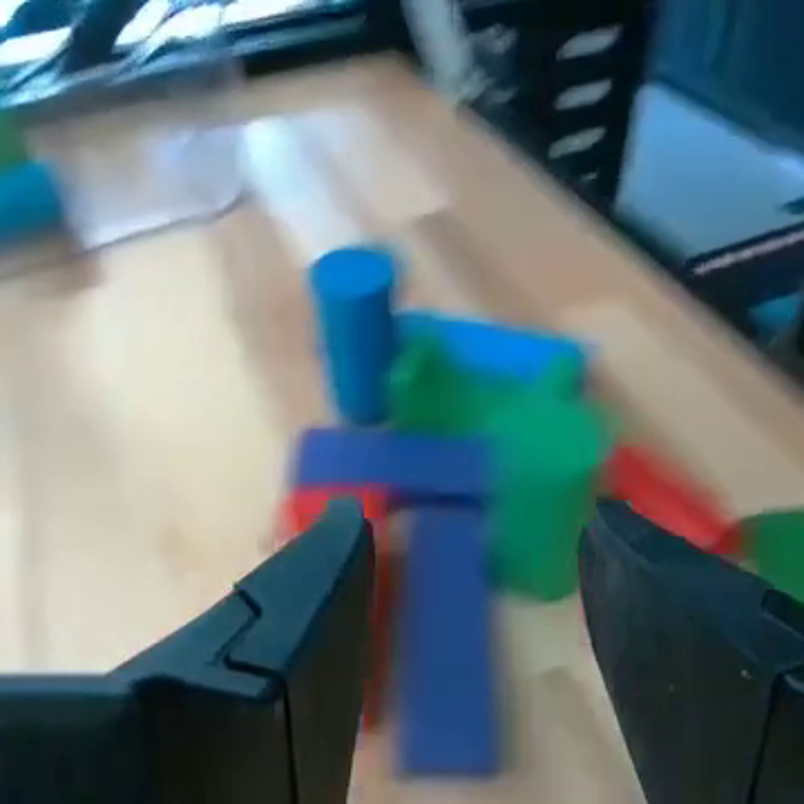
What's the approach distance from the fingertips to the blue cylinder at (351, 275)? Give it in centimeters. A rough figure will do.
14 cm

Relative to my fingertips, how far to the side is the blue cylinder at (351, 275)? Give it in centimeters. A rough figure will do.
3 cm left

